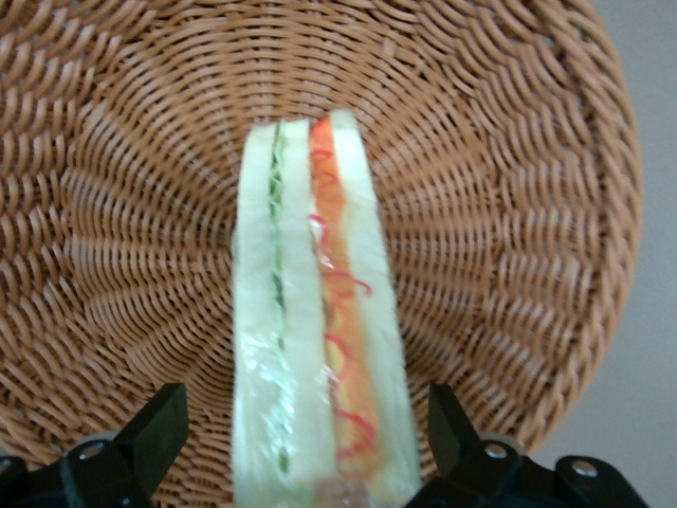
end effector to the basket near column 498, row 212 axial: 1.9 in
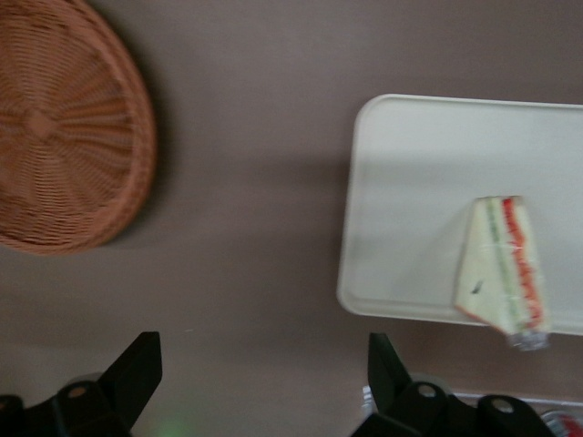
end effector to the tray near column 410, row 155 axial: 9.4 in
